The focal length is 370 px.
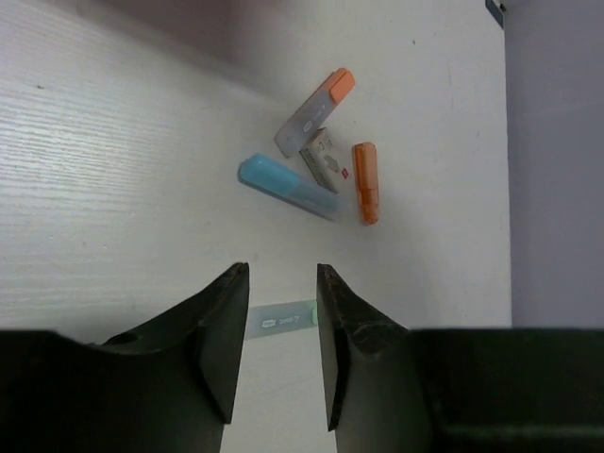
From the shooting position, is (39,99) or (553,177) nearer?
(39,99)

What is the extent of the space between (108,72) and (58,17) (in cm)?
3.4

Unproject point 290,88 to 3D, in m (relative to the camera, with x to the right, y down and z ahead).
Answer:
(-0.004, -0.123, 0.321)

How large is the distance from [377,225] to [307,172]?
0.122 m

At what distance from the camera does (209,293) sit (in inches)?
4.25

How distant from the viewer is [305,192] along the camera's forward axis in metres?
0.309

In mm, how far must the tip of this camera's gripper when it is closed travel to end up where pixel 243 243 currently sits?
139

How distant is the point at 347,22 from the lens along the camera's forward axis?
38.2 cm

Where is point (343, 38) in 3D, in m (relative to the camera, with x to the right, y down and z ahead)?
(0.049, -0.196, 0.376)

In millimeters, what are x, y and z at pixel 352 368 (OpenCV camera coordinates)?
(10, 25, 66)

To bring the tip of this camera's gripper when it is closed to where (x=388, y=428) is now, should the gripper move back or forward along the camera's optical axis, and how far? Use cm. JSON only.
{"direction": "back", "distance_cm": 9.6}

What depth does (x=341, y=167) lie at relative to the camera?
34.3cm

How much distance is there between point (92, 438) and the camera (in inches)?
1.85

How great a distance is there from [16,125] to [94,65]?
0.056 m

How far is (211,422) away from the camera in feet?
0.308

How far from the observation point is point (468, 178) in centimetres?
59.9

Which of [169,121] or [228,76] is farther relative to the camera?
[228,76]

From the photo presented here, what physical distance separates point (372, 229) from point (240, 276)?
28.7 cm

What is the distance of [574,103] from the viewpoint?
70.6cm

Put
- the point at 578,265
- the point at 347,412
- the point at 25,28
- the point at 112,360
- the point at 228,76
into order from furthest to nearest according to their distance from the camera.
the point at 578,265 > the point at 228,76 > the point at 25,28 > the point at 347,412 > the point at 112,360

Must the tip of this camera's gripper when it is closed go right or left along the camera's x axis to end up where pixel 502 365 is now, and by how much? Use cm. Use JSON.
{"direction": "right", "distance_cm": 2.3}

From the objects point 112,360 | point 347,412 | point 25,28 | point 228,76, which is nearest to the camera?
point 112,360

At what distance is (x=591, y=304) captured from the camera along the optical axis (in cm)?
67.4

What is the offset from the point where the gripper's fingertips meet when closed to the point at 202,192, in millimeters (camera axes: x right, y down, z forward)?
(-60, -43, 111)

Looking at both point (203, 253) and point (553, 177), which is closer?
point (203, 253)

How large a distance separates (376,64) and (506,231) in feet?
1.613

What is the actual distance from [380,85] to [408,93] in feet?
0.210
